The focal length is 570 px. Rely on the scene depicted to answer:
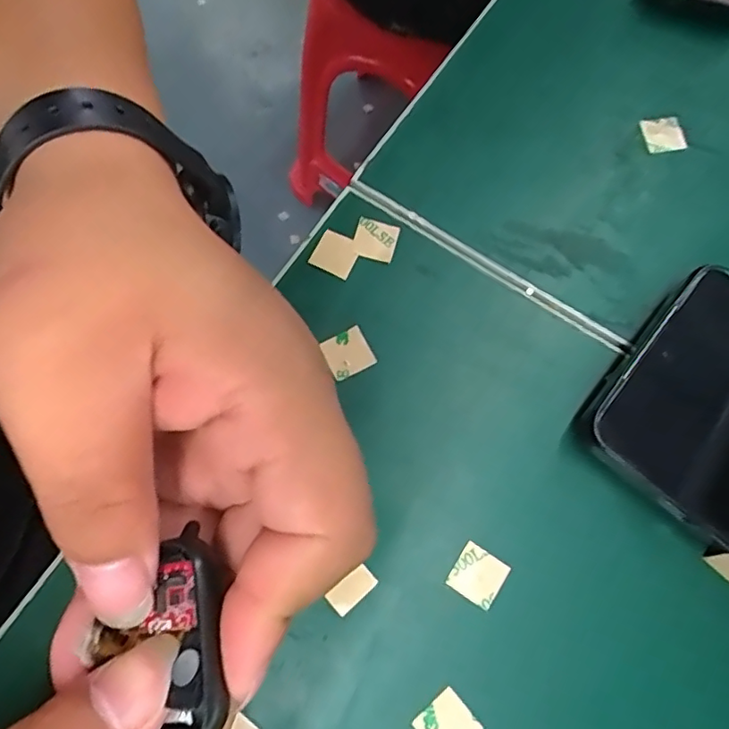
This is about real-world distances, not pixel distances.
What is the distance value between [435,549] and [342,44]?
67.0 cm

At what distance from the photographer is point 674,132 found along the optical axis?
0.729 feet

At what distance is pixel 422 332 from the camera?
198 mm

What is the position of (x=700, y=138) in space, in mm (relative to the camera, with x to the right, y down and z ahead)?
(131, -88, 222)

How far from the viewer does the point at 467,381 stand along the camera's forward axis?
7.61 inches

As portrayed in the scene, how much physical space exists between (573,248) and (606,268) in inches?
0.54

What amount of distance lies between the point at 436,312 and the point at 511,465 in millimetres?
58

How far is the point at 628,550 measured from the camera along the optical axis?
182 millimetres

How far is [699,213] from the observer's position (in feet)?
0.70

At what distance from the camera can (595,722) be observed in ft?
0.56

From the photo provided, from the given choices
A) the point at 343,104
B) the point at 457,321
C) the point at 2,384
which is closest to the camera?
the point at 2,384

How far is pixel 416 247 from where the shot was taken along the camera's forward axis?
0.21 meters

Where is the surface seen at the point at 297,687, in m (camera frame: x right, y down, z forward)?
(-0.020, 0.096, 0.170)

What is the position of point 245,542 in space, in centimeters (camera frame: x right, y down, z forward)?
(-3.0, 4.4, 14.3)

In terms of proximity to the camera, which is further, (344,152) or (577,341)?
(344,152)

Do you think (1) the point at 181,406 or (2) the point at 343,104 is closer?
(1) the point at 181,406

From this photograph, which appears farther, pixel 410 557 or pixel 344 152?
pixel 344 152

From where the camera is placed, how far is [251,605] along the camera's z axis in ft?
0.39

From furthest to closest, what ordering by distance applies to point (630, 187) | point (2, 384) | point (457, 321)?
point (630, 187) → point (457, 321) → point (2, 384)

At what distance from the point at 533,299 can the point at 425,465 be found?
0.07 meters

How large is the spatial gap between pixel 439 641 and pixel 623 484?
0.248 feet

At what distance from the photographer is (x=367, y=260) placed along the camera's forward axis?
0.683 ft

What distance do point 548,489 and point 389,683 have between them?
0.253ft
